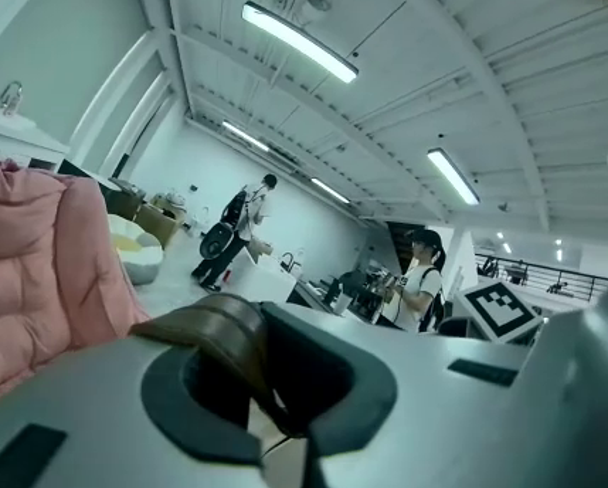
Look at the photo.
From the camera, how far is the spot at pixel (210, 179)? ~3.78 meters
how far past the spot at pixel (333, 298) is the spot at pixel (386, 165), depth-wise ~1.72 meters
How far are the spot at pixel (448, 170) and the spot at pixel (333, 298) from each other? ~2.10 meters
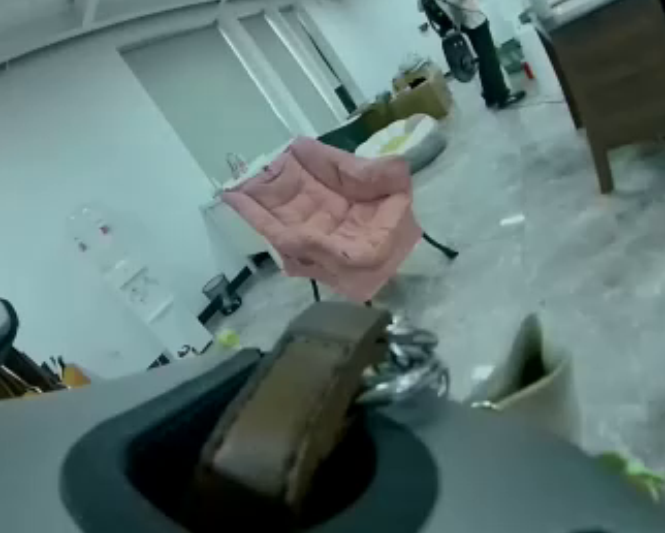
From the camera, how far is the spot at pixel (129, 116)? ~2.01 meters
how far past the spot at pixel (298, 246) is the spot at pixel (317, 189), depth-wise ~0.44 meters
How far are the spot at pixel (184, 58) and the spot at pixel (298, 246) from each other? ~2.87 meters
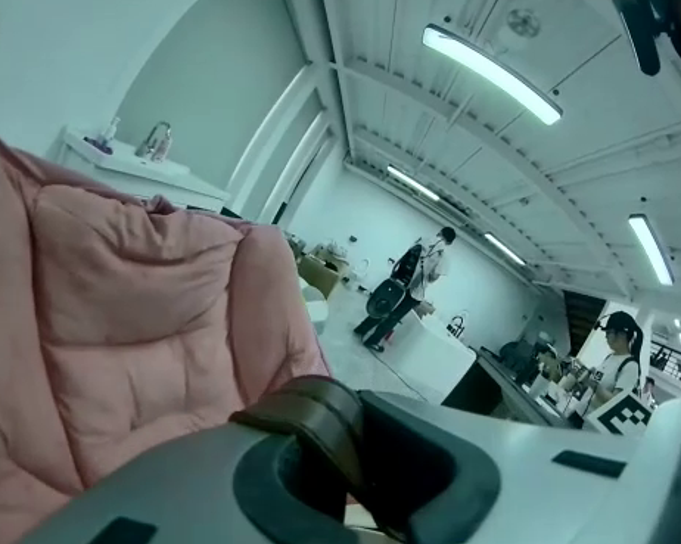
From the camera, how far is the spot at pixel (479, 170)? ~2.79 meters
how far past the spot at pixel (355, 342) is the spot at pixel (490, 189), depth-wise ~0.68 meters
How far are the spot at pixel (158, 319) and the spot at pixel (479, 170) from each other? ~3.76 meters
